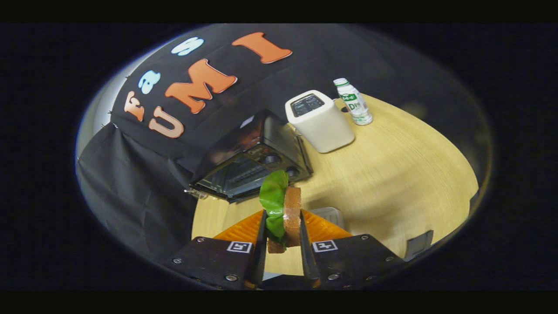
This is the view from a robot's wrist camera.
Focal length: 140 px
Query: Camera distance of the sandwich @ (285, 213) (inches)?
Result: Estimated at 5 in.
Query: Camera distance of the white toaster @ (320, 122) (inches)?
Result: Estimated at 12 in.
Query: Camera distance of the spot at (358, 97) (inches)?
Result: Estimated at 12 in.
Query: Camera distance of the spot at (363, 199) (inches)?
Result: Estimated at 10 in.
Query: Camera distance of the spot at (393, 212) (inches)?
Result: Estimated at 7 in.
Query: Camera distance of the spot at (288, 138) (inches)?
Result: Estimated at 15 in.
